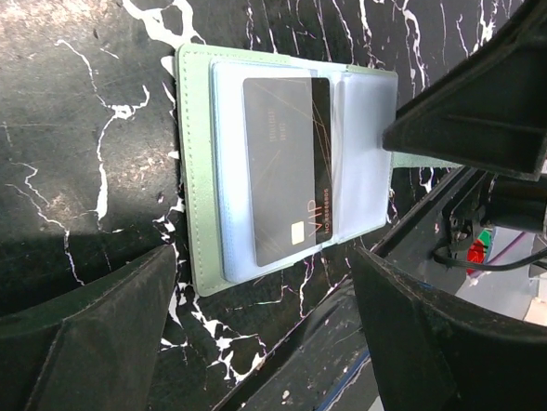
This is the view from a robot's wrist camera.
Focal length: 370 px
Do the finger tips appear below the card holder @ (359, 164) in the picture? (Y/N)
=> Y.
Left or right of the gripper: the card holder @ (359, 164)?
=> right
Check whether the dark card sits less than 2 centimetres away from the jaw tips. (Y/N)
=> N.
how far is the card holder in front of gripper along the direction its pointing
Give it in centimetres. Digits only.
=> 7.9
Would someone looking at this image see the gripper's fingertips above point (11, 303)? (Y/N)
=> Y.
